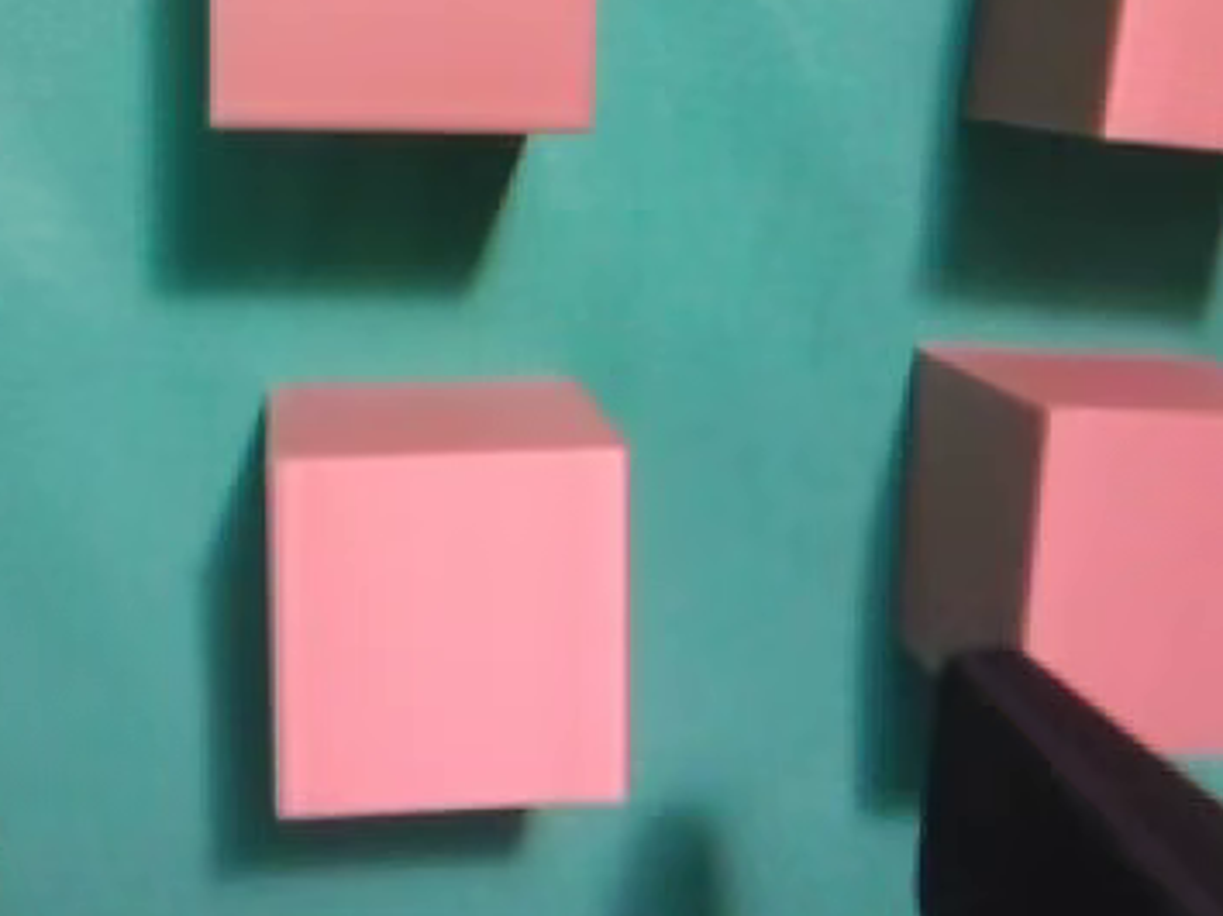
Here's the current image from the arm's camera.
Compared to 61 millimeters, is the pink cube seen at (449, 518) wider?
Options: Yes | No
No
